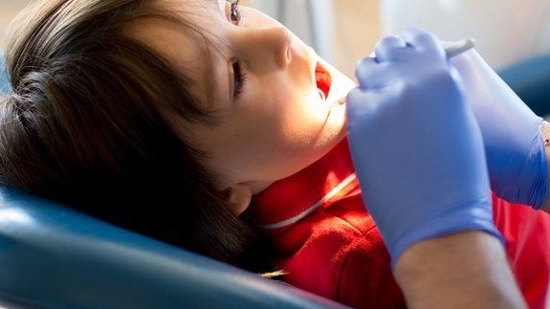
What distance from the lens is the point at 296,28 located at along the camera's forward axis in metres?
2.03

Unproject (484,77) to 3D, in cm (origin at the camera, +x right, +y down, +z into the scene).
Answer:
(22, -8, 108)

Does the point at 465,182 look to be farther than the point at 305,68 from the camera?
No

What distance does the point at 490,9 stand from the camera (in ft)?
4.92

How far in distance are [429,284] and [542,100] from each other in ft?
1.79

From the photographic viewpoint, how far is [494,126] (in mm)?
1058

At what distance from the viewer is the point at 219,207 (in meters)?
1.07

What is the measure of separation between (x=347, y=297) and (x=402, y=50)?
10.3 inches

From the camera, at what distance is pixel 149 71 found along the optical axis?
992 millimetres

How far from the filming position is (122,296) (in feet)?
2.80

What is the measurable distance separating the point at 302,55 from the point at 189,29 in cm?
14

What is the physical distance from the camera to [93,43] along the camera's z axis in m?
1.01

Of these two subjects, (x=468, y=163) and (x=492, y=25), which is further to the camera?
(x=492, y=25)

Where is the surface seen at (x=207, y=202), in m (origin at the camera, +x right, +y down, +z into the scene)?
(-0.07, 0.05, 1.05)

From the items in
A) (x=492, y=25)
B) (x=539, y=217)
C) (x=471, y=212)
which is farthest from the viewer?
(x=492, y=25)

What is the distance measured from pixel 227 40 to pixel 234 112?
7 cm

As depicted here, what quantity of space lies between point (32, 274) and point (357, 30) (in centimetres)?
244

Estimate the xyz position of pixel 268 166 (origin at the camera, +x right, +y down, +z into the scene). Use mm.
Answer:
(-7, 13, 1082)

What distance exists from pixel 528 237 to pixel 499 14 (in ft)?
1.55

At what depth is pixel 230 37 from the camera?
3.40ft

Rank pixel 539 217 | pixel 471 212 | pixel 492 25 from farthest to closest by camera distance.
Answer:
pixel 492 25 > pixel 539 217 > pixel 471 212

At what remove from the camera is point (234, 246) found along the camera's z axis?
110cm
